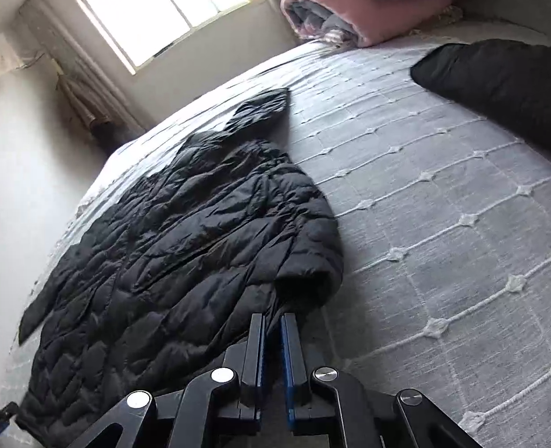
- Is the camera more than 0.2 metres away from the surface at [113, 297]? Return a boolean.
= True
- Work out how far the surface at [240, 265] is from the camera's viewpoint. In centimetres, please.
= 23.5
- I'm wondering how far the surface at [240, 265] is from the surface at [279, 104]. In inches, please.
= 17.9
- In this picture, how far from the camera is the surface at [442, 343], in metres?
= 0.144
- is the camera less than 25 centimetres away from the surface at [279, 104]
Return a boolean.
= False
